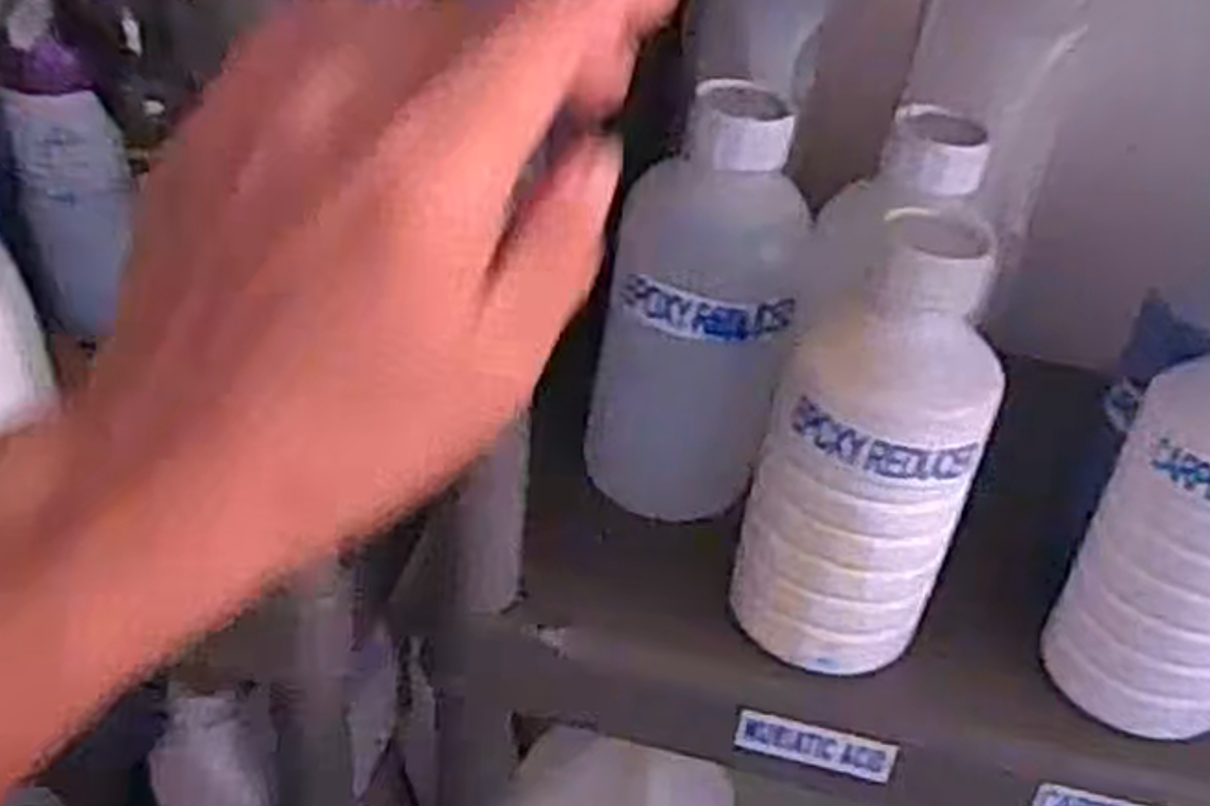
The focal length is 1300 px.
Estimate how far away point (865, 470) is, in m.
0.551
